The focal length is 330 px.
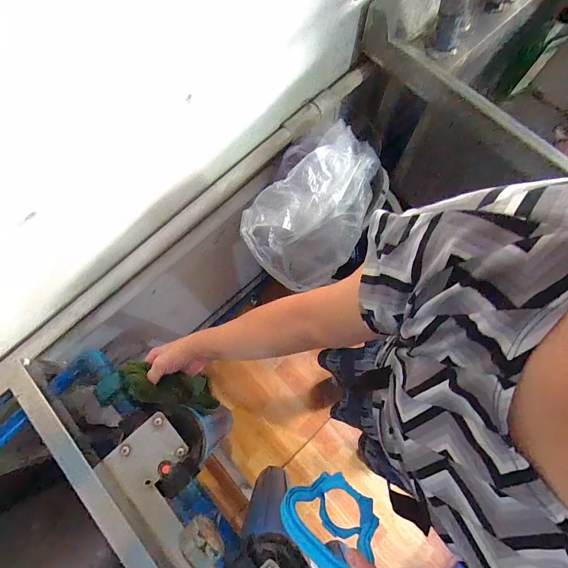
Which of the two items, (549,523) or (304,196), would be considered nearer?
(549,523)

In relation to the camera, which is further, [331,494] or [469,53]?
[331,494]

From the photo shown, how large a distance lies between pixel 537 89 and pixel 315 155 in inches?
45.01

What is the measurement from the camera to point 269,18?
62.7 cm

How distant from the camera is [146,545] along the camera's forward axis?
426 millimetres

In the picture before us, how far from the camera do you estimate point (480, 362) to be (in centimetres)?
21.4

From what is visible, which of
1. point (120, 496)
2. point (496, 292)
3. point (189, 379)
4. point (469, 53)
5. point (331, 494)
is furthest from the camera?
point (331, 494)

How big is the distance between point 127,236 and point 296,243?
1.066 ft

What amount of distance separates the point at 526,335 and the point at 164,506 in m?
0.491

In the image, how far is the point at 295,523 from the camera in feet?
1.210

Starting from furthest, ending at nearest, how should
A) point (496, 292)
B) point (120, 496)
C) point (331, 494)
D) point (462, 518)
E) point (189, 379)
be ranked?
point (331, 494), point (189, 379), point (120, 496), point (462, 518), point (496, 292)

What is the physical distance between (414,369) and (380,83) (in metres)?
0.724

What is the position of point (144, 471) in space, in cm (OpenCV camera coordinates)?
(-19.9, 26.7, 46.4)

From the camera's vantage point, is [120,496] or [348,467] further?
[348,467]

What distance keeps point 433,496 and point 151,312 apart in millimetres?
1001

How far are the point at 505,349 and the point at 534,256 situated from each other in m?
0.058

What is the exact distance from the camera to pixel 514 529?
0.749ft

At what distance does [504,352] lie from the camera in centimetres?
20.0

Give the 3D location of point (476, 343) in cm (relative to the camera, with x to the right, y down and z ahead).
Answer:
(12.6, 3.9, 21.3)

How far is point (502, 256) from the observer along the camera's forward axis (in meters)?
0.194

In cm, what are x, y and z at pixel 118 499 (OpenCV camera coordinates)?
(-22.7, 29.4, 44.6)

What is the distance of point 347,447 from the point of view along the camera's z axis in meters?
1.294

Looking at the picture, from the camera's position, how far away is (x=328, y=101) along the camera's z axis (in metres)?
0.760
